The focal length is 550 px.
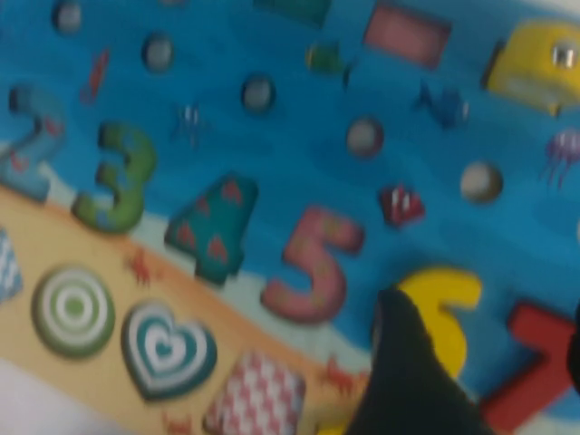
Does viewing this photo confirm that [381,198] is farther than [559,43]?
Yes

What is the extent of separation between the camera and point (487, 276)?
0.606ft

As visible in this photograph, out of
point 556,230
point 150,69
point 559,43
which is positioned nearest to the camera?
point 559,43

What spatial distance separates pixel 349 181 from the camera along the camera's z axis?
19.4cm

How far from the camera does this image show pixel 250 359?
0.206 m

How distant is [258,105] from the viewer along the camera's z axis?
0.654 ft

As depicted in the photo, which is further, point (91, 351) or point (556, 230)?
point (91, 351)

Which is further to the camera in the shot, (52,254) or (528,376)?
(52,254)

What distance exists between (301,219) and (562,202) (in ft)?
0.283

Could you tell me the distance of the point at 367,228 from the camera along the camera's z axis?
0.193 meters

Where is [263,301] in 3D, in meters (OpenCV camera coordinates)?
(-0.007, 0.029, 0.204)

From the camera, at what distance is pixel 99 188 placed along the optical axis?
217 mm

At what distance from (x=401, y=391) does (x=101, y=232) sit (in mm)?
169

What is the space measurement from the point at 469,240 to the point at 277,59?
92 mm

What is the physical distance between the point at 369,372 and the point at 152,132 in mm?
120

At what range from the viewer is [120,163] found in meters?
0.215

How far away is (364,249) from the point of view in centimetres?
19.4

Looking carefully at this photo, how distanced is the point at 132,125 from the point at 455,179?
12.1cm

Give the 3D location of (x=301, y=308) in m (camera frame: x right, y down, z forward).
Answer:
(0.007, 0.031, 0.200)

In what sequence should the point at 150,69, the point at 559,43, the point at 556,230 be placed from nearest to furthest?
1. the point at 559,43
2. the point at 556,230
3. the point at 150,69

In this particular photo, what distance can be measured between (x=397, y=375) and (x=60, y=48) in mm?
196

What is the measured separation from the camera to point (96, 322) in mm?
220

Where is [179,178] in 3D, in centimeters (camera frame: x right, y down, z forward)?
(-3.9, -1.7, 20.9)
